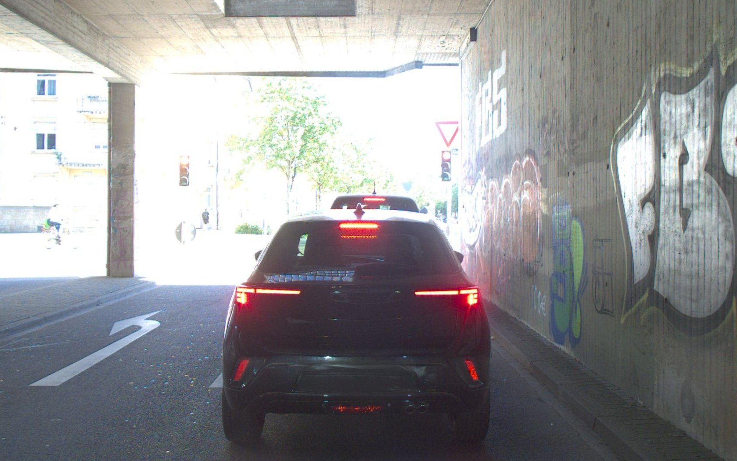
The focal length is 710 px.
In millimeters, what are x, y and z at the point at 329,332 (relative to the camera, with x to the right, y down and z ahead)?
(-233, 578, 4258)

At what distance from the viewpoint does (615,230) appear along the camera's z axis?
616cm

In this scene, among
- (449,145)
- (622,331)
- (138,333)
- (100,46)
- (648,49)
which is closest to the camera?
(648,49)

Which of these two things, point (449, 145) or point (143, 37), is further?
point (449, 145)

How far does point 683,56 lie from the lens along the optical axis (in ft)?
16.0

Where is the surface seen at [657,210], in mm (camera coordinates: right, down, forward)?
(2178, -142, 5269)

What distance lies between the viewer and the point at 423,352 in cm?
426

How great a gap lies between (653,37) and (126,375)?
213 inches

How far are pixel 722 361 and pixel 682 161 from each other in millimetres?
1351

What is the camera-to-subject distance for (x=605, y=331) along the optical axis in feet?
21.1

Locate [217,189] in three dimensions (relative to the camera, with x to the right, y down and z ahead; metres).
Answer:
(-12.86, -3.37, 60.79)

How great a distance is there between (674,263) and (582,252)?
2.05 meters

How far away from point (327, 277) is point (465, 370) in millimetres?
1015

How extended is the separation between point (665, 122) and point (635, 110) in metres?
0.65

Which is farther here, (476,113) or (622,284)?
(476,113)

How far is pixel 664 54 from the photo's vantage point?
17.1 ft

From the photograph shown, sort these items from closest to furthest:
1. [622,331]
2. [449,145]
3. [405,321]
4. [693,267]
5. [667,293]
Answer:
[405,321], [693,267], [667,293], [622,331], [449,145]

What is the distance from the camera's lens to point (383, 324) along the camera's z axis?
4303 millimetres

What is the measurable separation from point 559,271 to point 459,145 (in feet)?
26.9

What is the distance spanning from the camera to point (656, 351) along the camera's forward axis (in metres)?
5.30

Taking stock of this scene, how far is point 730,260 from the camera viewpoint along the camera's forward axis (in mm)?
4239

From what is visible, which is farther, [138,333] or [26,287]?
[26,287]

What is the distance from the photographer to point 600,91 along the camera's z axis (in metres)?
6.50
